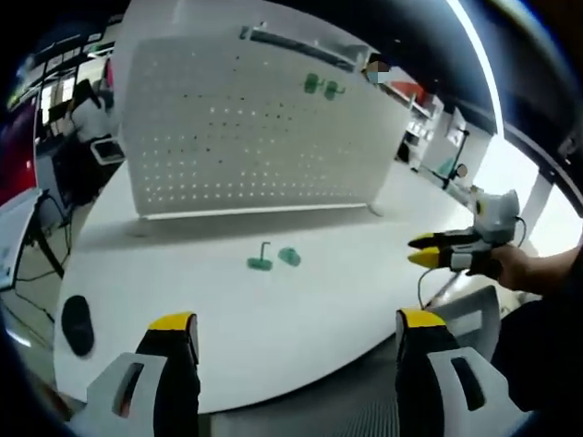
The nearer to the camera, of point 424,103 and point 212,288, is point 212,288.
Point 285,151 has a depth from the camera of 16 inches.
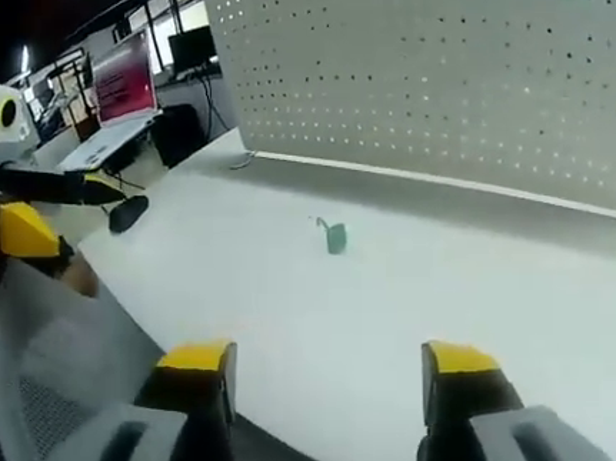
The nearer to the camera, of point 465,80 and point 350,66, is point 465,80.
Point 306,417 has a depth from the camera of 8 inches.
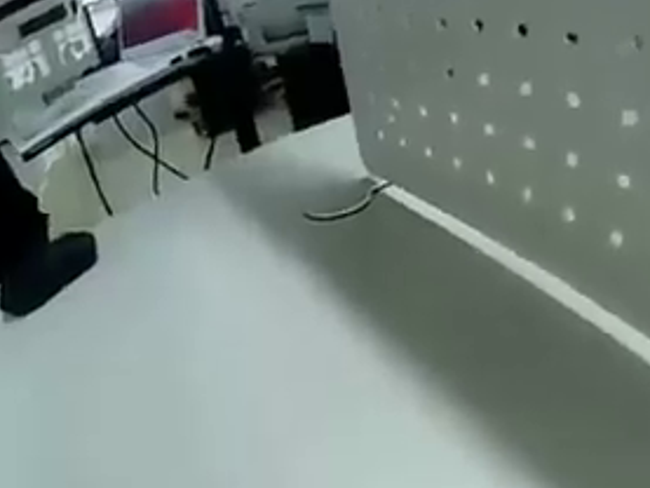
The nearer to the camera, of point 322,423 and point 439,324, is point 322,423.
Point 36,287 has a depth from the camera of 14 inches.
